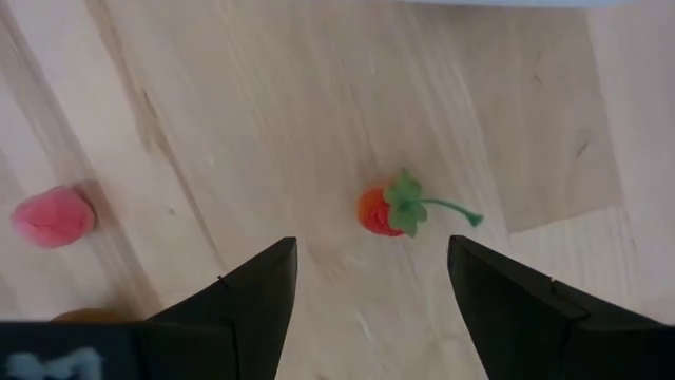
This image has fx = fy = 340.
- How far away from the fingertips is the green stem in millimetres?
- 63 millimeters
